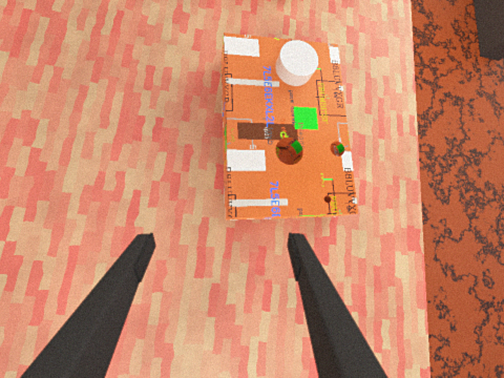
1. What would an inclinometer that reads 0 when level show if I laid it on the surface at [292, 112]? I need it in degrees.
0 deg.
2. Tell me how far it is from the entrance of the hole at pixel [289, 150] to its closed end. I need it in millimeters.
24 millimetres.
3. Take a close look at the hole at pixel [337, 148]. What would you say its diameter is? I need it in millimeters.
15 millimetres.
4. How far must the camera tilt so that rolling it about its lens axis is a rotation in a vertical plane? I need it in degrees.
75 deg.
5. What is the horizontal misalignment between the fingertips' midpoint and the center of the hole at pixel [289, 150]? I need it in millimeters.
100 millimetres.
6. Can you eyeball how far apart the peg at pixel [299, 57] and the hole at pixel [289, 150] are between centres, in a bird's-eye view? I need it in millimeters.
85 millimetres.
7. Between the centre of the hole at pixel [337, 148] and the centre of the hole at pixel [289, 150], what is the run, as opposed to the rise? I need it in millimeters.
48 millimetres.
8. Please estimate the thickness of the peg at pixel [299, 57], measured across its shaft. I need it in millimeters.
37 millimetres.
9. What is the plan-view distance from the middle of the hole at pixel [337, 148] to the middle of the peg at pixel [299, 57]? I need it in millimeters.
90 millimetres.
